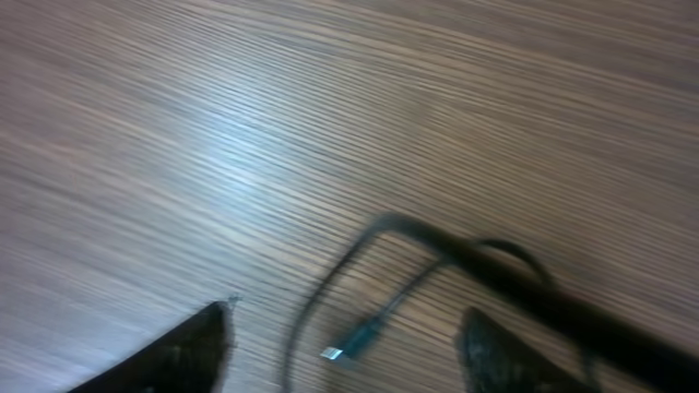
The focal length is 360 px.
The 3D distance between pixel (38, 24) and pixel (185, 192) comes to 0.117 m.
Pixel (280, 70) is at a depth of 0.167 m.
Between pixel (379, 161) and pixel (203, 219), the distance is 0.085 m.
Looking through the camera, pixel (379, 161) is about 0.161 m away.
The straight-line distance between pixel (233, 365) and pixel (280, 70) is 0.136 m.
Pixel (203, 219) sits 0.162 m from the camera.
